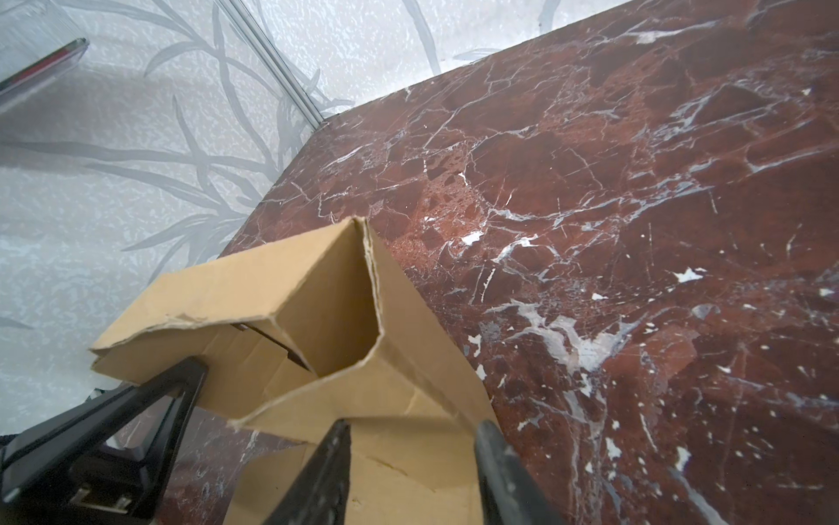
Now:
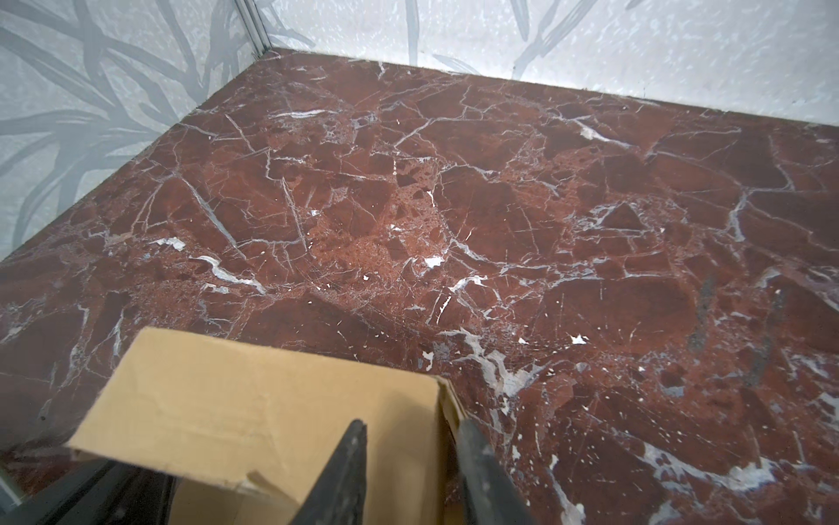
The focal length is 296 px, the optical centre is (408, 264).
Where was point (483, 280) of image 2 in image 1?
[532, 240]
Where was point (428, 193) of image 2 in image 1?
[459, 175]
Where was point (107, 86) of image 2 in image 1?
[214, 190]
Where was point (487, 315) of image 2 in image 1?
[543, 277]
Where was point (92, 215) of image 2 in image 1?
hidden
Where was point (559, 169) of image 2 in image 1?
[615, 89]
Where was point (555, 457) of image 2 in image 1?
[683, 451]
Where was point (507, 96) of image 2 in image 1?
[536, 52]
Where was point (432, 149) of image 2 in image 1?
[460, 134]
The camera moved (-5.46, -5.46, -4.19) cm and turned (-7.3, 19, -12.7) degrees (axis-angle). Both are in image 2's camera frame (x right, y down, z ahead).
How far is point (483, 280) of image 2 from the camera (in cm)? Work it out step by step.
Same point in image 1: (532, 240)
Lens distortion: small
Corrected for the turn = (532, 240) rotated by (7.3, -19, 12.7) degrees = (435, 221)
Disparity in y = 221 - 280 = -59 px
Pixels from centre = 221 - 264 = -43 px
Depth = (focal length · move down - pixels from centre · move ahead) / disparity = (296 · (-5.46) - (-43) · (-4.19)) / (-59) = (-1616.16 - 180.17) / (-59) = -1796.33 / (-59) = 30.4 cm
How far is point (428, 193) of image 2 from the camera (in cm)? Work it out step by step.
Same point in image 1: (459, 175)
Lens distortion: small
Corrected for the turn = (459, 175) rotated by (7.3, -19, 12.7) degrees = (384, 137)
Disparity in y = 137 - 193 = -56 px
Pixels from centre = 137 - 264 = -127 px
Depth = (focal length · move down - pixels from centre · move ahead) / disparity = (296 · (-5.46) - (-127) · (-4.19)) / (-56) = (-1616.16 - 532.13) / (-56) = -2148.29 / (-56) = 38.4 cm
